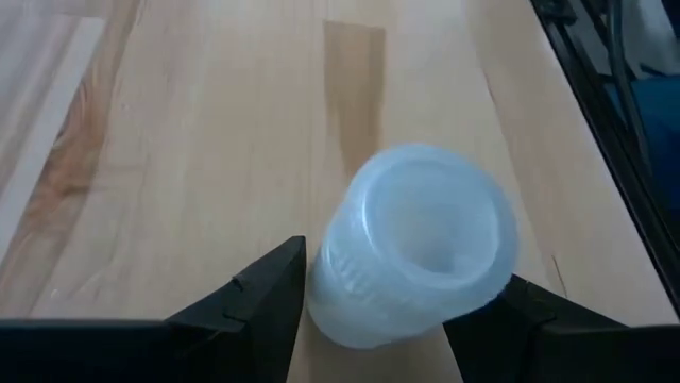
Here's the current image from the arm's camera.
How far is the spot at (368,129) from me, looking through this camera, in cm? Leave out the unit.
14.6
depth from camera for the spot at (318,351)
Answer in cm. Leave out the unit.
10.3
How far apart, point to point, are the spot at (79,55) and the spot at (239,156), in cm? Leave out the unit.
8.0
